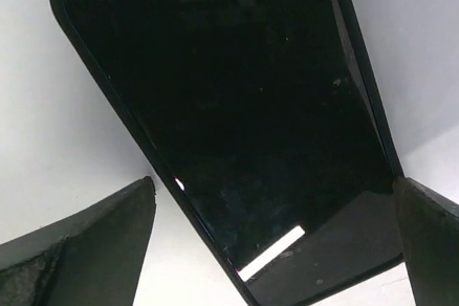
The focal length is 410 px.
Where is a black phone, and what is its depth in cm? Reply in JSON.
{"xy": [206, 14], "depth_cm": 11.8}
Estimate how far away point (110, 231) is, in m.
0.112
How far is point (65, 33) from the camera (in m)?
0.117
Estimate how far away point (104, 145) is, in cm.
13.8
